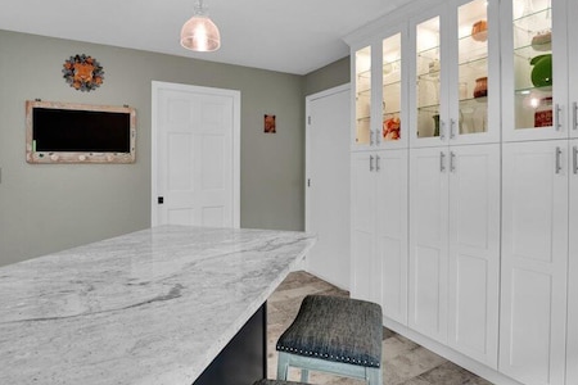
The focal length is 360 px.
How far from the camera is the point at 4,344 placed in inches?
24.1

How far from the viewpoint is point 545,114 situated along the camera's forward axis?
6.14 feet

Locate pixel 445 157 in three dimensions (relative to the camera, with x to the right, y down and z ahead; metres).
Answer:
(1.00, -0.24, 2.33)

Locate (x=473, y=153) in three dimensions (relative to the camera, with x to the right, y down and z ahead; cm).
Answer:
(110, -24, 218)

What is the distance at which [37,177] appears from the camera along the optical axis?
3060 mm

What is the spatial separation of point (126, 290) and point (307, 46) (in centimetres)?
305

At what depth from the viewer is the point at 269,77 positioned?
417cm

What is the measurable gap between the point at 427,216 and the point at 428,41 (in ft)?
3.98

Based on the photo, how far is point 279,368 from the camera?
1237 mm

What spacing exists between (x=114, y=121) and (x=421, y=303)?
305 cm

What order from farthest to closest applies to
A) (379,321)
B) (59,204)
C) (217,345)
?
(59,204) → (379,321) → (217,345)

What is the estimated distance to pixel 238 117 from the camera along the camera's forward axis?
157 inches

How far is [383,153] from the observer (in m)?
2.79

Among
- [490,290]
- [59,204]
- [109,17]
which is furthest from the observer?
[59,204]

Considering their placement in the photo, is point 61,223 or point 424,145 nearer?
point 424,145

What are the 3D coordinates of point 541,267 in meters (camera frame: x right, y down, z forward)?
(1.28, 0.38, 1.91)

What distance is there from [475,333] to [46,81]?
3.83 meters

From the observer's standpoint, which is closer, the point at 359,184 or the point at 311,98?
the point at 359,184

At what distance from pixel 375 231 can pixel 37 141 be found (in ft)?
9.84

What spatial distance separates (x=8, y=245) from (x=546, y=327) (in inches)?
152

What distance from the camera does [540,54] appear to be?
1888mm

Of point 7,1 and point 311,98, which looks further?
point 311,98

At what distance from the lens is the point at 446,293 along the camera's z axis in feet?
7.81
